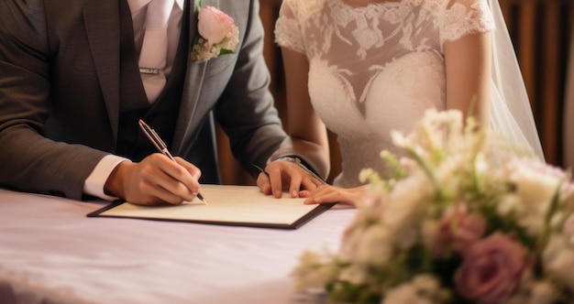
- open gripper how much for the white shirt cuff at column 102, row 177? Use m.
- 0.06 m.
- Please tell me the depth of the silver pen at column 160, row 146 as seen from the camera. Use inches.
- 65 in.
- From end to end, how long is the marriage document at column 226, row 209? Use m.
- 0.30 m.
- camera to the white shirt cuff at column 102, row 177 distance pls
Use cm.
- 150 cm.
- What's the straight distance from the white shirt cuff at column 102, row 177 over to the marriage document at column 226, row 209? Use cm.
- 18 cm.
